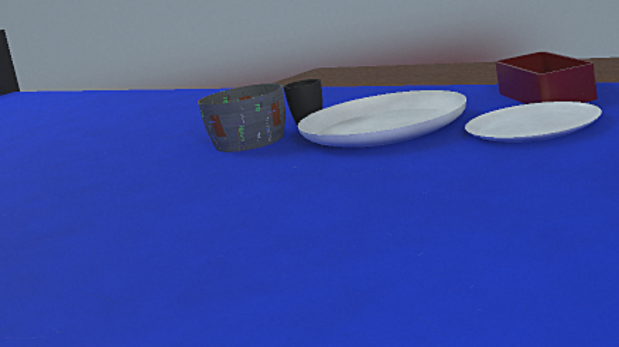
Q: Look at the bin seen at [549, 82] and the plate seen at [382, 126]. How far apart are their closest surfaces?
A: 7 centimeters
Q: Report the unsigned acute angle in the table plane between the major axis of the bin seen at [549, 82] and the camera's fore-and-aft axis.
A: 7 deg
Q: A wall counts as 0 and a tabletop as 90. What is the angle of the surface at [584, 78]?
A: 0 deg
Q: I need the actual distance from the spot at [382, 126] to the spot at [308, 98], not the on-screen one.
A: 11 centimeters
